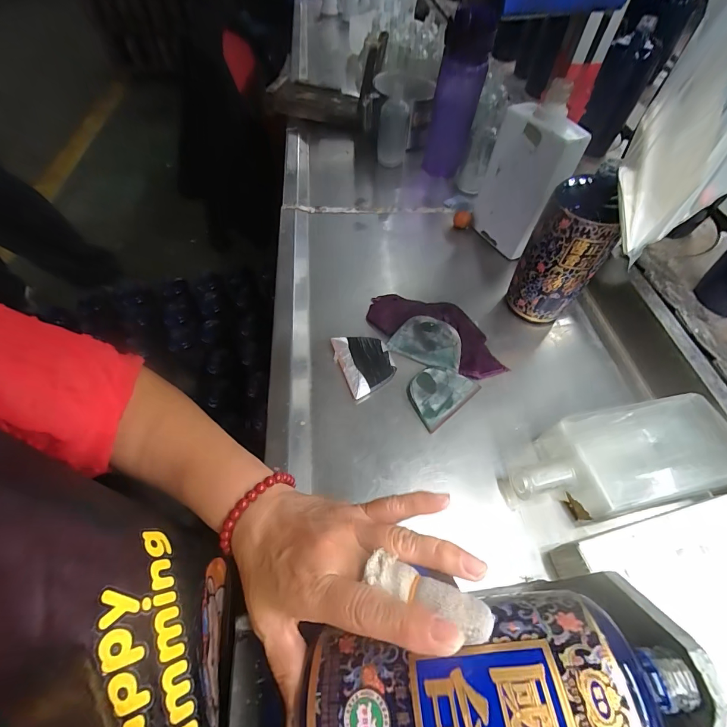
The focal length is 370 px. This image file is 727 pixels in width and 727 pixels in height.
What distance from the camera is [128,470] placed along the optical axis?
0.980 feet

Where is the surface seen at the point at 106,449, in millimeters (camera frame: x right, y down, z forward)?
(-196, 66, 280)

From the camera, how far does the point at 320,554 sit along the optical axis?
0.207 m

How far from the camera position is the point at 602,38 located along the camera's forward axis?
42.3 centimetres

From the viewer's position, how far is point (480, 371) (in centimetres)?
42.9

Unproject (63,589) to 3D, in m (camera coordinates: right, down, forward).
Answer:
(-0.143, 0.108, 0.174)

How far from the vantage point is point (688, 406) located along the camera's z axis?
14.50 inches

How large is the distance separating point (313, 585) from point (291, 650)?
0.045 m

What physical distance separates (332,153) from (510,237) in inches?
16.06

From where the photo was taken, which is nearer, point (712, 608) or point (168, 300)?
point (712, 608)

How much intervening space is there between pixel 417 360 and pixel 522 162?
303mm

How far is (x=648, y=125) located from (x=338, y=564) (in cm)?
40.4

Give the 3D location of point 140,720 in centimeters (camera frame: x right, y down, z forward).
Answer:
(-10.6, 17.0, 17.4)

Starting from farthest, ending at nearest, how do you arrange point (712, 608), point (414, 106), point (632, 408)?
point (414, 106) → point (632, 408) → point (712, 608)

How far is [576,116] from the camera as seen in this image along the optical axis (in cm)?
49.4

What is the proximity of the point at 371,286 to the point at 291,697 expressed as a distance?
1.706 feet

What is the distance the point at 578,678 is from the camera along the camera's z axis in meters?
0.164

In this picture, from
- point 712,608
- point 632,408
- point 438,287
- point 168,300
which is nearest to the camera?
point 712,608

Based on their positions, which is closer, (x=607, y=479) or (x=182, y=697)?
(x=182, y=697)

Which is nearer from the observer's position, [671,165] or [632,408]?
[671,165]

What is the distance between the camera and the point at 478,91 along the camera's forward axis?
610 millimetres

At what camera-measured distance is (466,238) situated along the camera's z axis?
1.937 ft

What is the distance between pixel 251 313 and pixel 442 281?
0.619 meters
